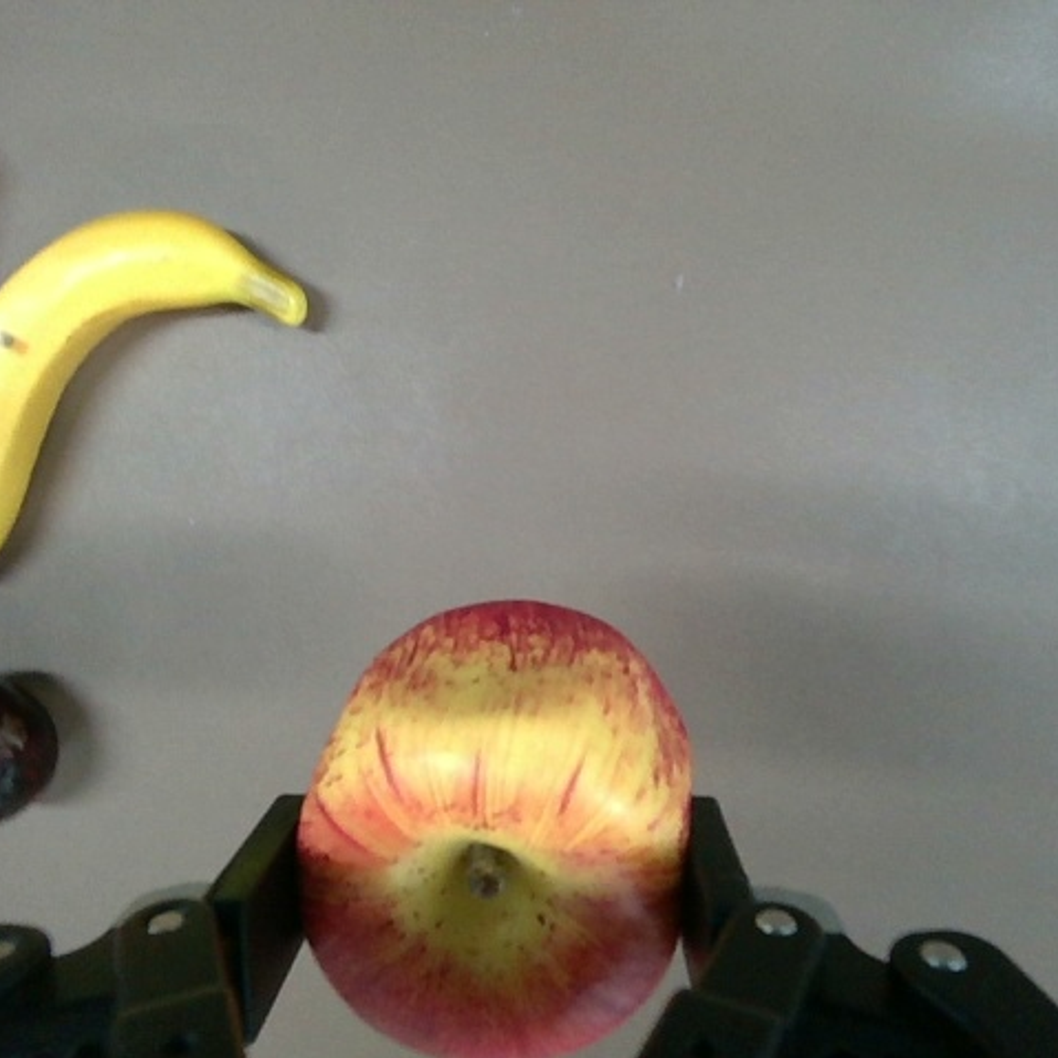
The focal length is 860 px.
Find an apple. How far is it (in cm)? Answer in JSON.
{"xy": [493, 833], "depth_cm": 12.5}
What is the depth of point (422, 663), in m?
0.141
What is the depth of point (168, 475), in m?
0.366
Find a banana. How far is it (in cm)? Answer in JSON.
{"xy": [135, 263], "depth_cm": 32.5}
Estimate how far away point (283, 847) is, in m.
0.138
